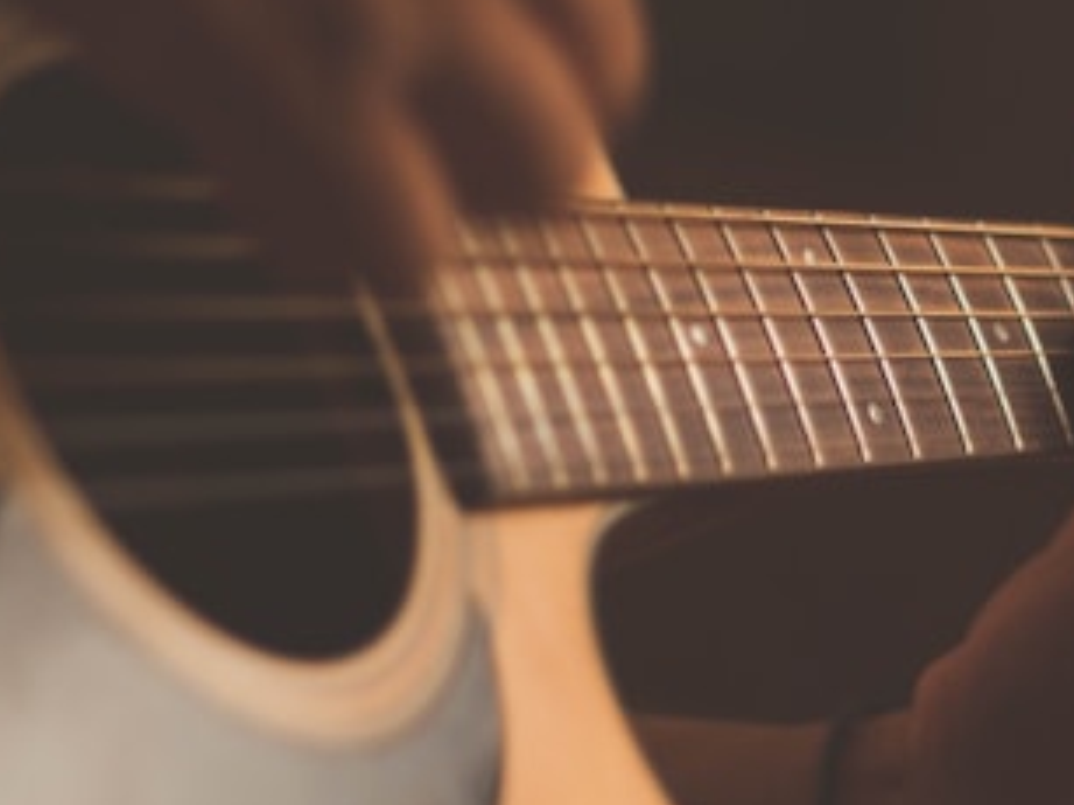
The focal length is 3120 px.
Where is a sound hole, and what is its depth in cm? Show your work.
Pixel: (190, 379)
Edge pixels: (1, 99), (372, 638)
Span in pixels = sqrt((372 - 1)^2 + (638 - 99)^2) = 654 px
Actual span: about 10.3 cm
Depth = focal length * actual span / span in pixels = 3120 * 10.3 / 654 = 49.1 cm
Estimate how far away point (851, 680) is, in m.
0.716
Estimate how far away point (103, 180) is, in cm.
48.2
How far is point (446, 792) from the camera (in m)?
0.496
